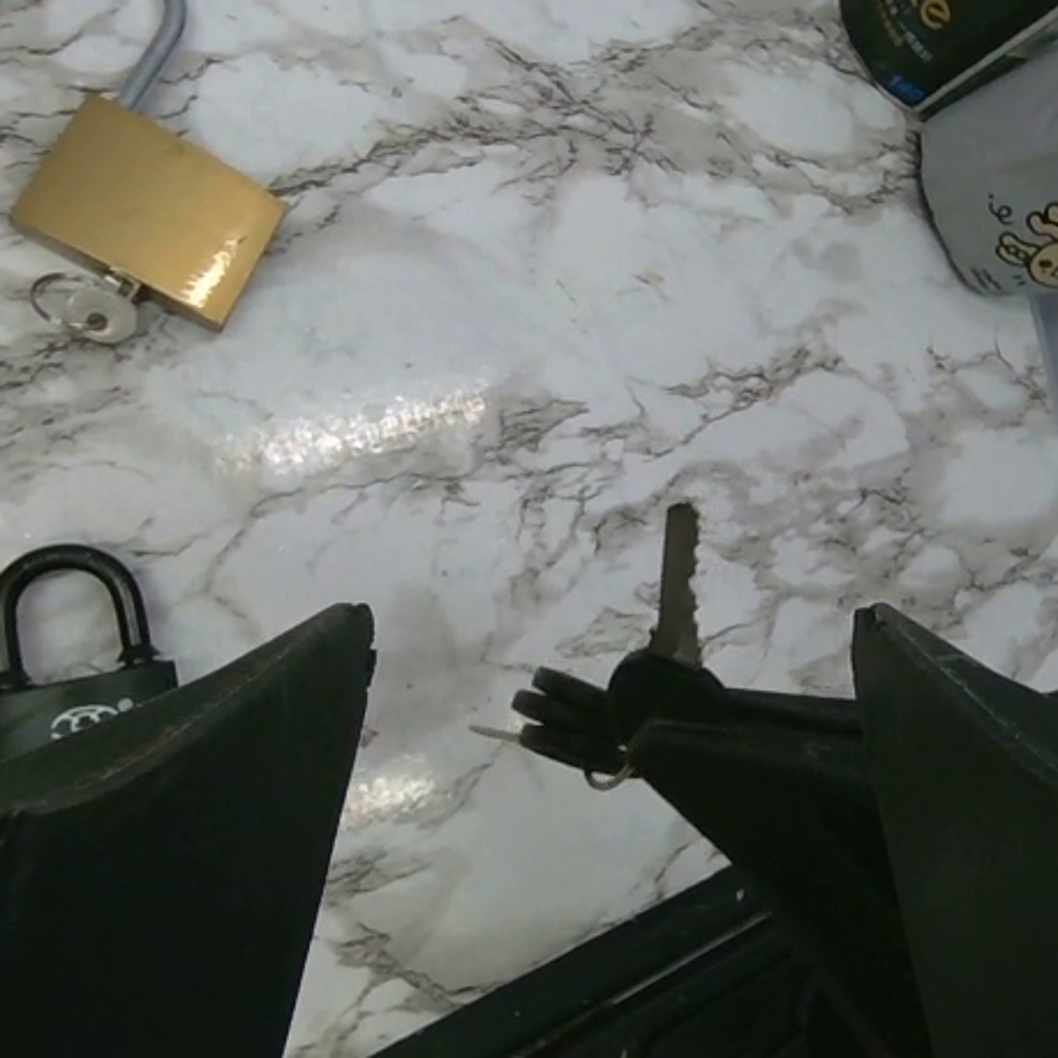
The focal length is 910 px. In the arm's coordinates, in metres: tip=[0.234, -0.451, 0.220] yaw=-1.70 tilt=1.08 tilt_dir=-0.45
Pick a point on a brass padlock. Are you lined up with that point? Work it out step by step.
Brass padlock: pixel (146, 209)
Going straight down, the gripper lands at: (344, 622)
Error right in the picture ≈ -0.071 m
Error up in the picture ≈ 0.132 m
Picture right, in the arm's axes = (cos(yaw), sin(yaw)) = (cos(-1.70), sin(-1.70)) = (-0.129, -0.992)
Picture up, in the arm's axes = (-sin(yaw), cos(yaw)) = (0.992, -0.129)
Move = error right * picture right + error up * picture up = -0.071 * (-0.129, -0.992) + 0.132 * (0.992, -0.129) = (0.140, 0.053) m
Target = tip + move = (0.234, -0.451) + (0.140, 0.053) = (0.374, -0.398) m
Length of the move = sqrt(0.140^2 + 0.053^2) = 0.150 m
Lined up (within 0.02 m)? 0.150 >= 0.02, so no
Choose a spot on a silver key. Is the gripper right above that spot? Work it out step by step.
Silver key: pixel (84, 308)
Going straight down, the gripper lands at: (344, 622)
Error right in the picture ≈ -0.087 m
Error up in the picture ≈ 0.100 m
Picture right, in the arm's axes = (cos(yaw), sin(yaw)) = (cos(-1.70), sin(-1.70)) = (-0.129, -0.992)
Picture up, in the arm's axes = (-sin(yaw), cos(yaw)) = (0.992, -0.129)
Move = error right * picture right + error up * picture up = -0.087 * (-0.129, -0.992) + 0.100 * (0.992, -0.129) = (0.110, 0.073) m
Target = tip + move = (0.234, -0.451) + (0.110, 0.073) = (0.344, -0.378) m
Length of the move = sqrt(0.110^2 + 0.073^2) = 0.132 m
Lined up (within 0.02 m)? 0.132 >= 0.02, so no
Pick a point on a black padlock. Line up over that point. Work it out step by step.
Black padlock: pixel (54, 666)
Going straight down, the gripper lands at: (344, 622)
Error right in the picture ≈ -0.088 m
Error up in the picture ≈ -0.013 m
Picture right, in the arm's axes = (cos(yaw), sin(yaw)) = (cos(-1.70), sin(-1.70)) = (-0.129, -0.992)
Picture up, in the arm's axes = (-sin(yaw), cos(yaw)) = (0.992, -0.129)
Move = error right * picture right + error up * picture up = -0.088 * (-0.129, -0.992) + (-0.013) * (0.992, -0.129) = (-0.002, 0.089) m
Target = tip + move = (0.234, -0.451) + (-0.002, 0.089) = (0.232, -0.362) m
Length of the move = sqrt((-0.002)^2 + 0.089^2) = 0.089 m
Lined up before moving (within 0.02 m)? 0.089 >= 0.02, so no
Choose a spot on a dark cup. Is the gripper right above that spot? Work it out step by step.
Dark cup: pixel (955, 8)
Going straight down, the gripper lands at: (344, 622)
Error right in the picture ≈ 0.248 m
Error up in the picture ≈ 0.283 m
Picture right, in the arm's axes = (cos(yaw), sin(yaw)) = (cos(-1.70), sin(-1.70)) = (-0.129, -0.992)
Picture up, in the arm's axes = (-sin(yaw), cos(yaw)) = (0.992, -0.129)
Move = error right * picture right + error up * picture up = 0.248 * (-0.129, -0.992) + 0.283 * (0.992, -0.129) = (0.249, -0.283) m
Target = tip + move = (0.234, -0.451) + (0.249, -0.283) = (0.483, -0.734) m
Length of the move = sqrt(0.249^2 + (-0.283)^2) = 0.377 m
Lined up (within 0.02 m)? 0.377 >= 0.02, so no
